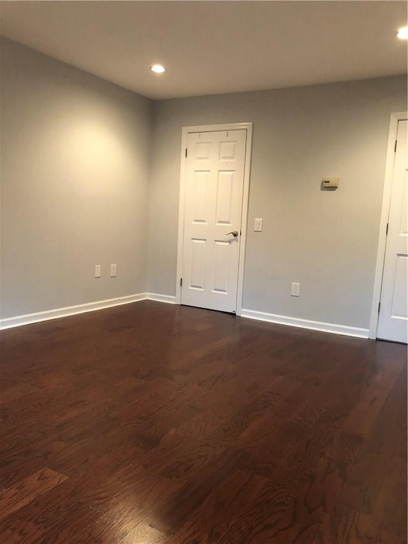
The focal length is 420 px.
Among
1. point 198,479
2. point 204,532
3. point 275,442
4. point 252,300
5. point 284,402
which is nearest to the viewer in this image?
point 204,532

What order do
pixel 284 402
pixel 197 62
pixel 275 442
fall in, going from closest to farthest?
pixel 275 442, pixel 284 402, pixel 197 62

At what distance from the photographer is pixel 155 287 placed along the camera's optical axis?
199 inches

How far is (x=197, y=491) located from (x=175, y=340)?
6.36 ft

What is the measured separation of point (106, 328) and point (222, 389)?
1589 millimetres

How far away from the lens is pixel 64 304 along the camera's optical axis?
405 centimetres

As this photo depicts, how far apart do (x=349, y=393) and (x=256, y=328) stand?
1501mm

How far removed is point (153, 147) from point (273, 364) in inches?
119

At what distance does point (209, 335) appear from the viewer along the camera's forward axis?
12.1 ft

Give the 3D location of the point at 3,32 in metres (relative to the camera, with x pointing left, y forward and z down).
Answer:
(1.50, 3.11, -1.79)

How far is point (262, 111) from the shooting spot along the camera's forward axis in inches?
165

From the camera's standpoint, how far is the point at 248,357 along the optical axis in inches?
124

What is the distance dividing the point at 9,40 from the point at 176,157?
1.98 m

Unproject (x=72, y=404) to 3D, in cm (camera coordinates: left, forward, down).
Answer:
(70, 222, 71)

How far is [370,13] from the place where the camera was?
2.51 meters

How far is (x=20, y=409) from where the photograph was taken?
214cm

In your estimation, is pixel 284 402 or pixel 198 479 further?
pixel 284 402

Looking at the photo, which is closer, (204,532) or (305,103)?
(204,532)

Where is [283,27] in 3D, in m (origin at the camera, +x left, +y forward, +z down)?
(-0.53, 2.76, -1.62)

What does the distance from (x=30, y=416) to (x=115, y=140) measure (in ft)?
10.2

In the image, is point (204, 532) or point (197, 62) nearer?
point (204, 532)

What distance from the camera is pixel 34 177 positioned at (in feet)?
11.7

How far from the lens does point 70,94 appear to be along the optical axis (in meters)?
3.81
